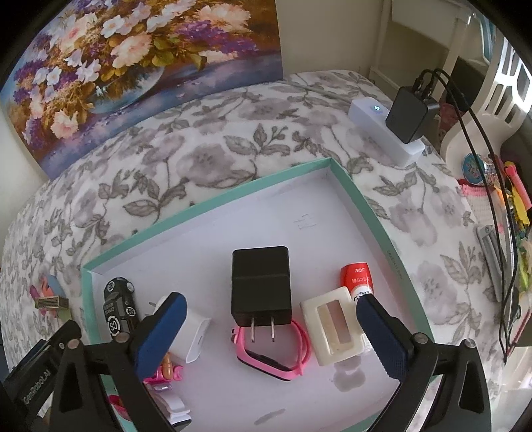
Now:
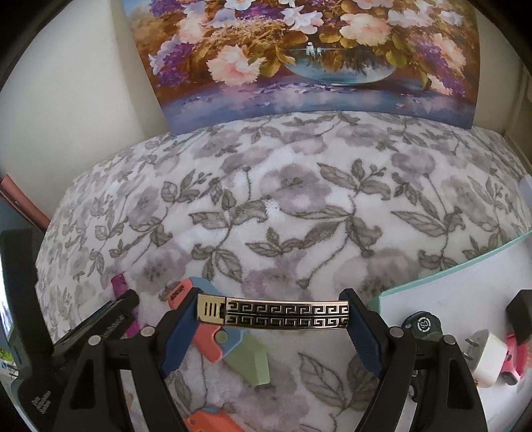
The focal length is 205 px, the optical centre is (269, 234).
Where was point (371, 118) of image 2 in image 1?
[153, 120]
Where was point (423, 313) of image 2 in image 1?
[114, 278]
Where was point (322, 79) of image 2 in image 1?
[113, 108]
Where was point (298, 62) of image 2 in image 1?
[95, 105]
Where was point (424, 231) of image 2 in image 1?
[140, 213]
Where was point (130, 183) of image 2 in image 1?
[33, 225]
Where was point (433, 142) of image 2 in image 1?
[200, 117]
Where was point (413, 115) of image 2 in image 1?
[198, 96]
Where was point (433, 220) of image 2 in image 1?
[151, 200]
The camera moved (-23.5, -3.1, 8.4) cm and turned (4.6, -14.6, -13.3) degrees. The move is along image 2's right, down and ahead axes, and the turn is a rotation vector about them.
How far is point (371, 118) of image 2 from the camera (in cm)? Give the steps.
Match in image 1: (153, 120)
Lens distortion: too large to triangulate
Depth by eye: about 24.8 cm
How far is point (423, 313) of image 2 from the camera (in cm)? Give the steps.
Match in image 1: (114, 278)
Lens distortion: too large to triangulate
Depth by eye: about 11.1 cm
